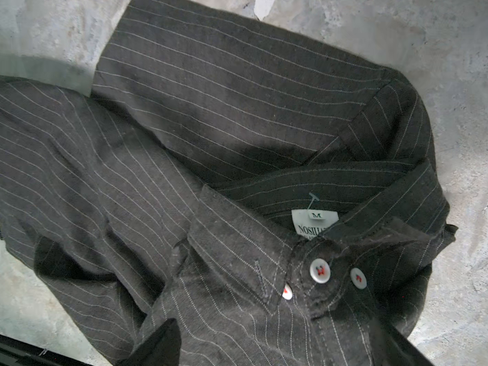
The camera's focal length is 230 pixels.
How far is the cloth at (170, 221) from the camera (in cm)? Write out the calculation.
True size ≈ 35.2 cm
Endpoints: (120, 360), (245, 18)
Size in pixels = √((245 − 120)² + (360 − 18)²) = 364 px
Depth = focal length × true size / size in pixels = 230 × 35.2 / 364 = 22.2 cm
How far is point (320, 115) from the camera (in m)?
0.185
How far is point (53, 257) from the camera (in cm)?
25.0
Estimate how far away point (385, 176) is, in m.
0.159
